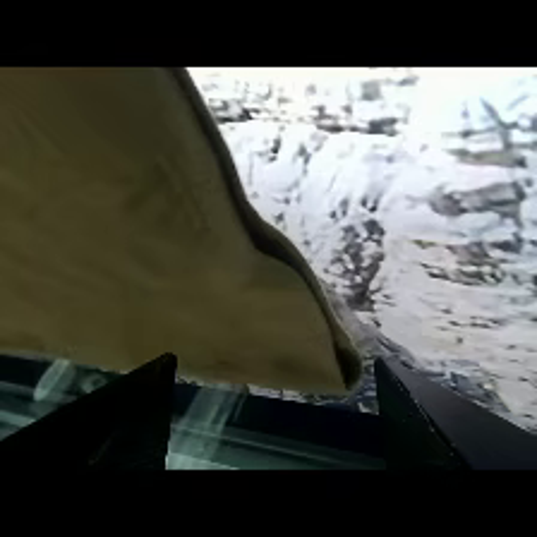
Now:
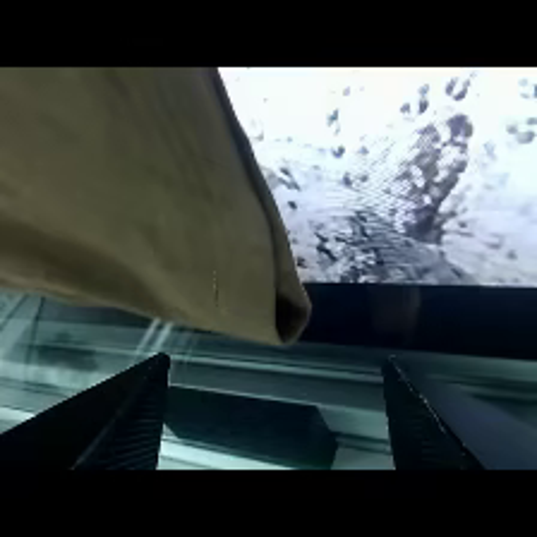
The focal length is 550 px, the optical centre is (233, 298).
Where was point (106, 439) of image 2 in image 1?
on the gripper
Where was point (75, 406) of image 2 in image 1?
on the gripper
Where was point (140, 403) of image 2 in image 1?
on the gripper
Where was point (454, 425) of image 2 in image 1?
on the gripper
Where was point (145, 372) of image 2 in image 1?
on the gripper
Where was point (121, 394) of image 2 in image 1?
on the gripper
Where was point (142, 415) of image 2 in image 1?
on the gripper
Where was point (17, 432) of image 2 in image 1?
on the gripper
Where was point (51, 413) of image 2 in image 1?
on the gripper
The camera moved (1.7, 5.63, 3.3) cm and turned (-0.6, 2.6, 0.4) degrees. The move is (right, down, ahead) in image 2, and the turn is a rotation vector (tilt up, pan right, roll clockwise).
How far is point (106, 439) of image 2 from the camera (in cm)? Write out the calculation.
In image 1: it moves with the camera, so can't triangulate
Depth ≈ 13.6 cm
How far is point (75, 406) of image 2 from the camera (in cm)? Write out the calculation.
In image 1: it moves with the camera, so can't triangulate
Depth ≈ 13.3 cm
